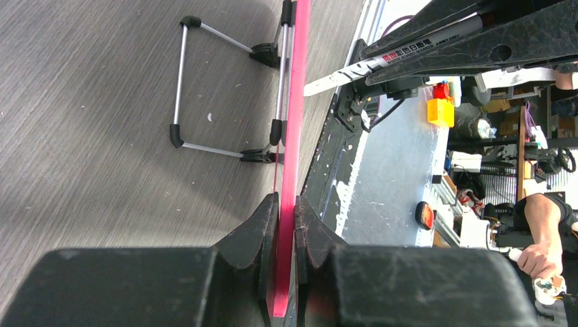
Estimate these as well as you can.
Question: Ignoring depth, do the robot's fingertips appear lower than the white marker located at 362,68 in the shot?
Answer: Yes.

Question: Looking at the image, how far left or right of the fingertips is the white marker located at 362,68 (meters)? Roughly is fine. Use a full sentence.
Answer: The off-center distance of the white marker located at 362,68 from the gripper centerline is 0.05 m to the right.

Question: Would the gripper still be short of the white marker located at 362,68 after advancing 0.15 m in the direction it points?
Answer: No.

